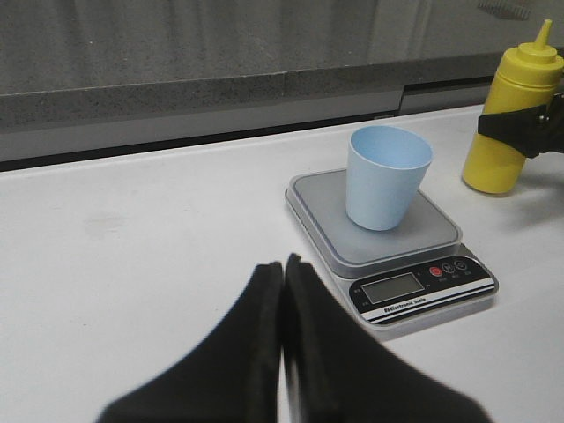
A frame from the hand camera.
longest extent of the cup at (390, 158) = 101 mm
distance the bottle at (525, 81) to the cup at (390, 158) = 164 mm
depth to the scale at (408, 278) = 397 mm
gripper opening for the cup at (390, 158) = 68 mm
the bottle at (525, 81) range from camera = 447 mm
